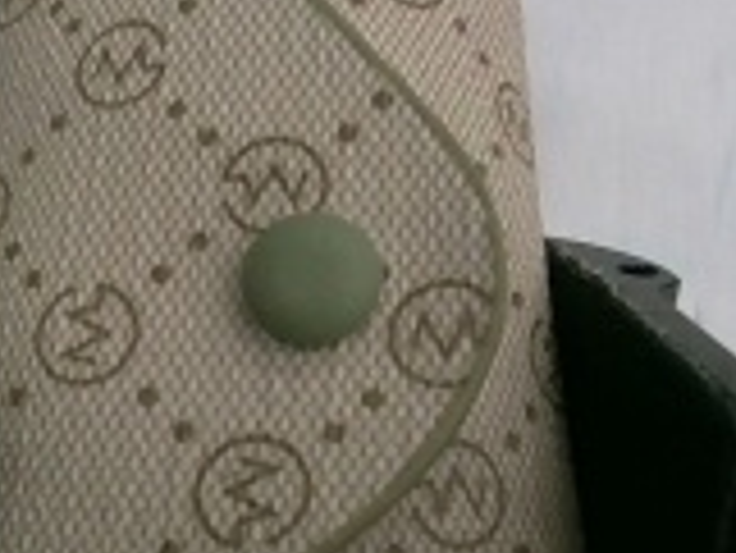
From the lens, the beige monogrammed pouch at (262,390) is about 3.1 in away.
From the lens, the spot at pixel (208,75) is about 3.4 in away.
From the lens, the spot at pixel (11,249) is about 3.3 in away.
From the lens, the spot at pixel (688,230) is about 5.7 in away.
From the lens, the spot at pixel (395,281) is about 3.2 in away.
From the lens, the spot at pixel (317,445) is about 3.0 in away.
